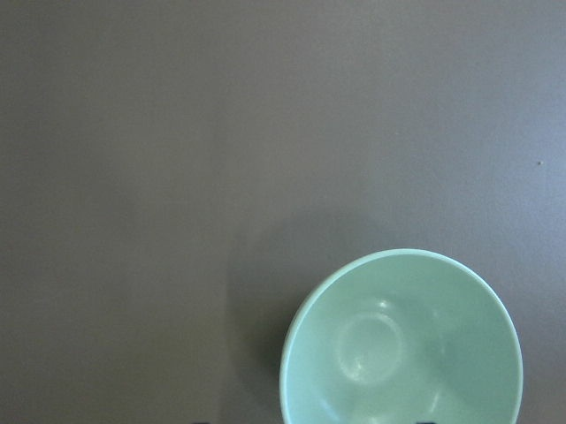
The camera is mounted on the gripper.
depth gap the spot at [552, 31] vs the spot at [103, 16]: 5.4 centimetres
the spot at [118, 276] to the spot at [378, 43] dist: 21.6 centimetres
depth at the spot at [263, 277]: 24.5 centimetres
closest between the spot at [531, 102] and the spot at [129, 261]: the spot at [129, 261]
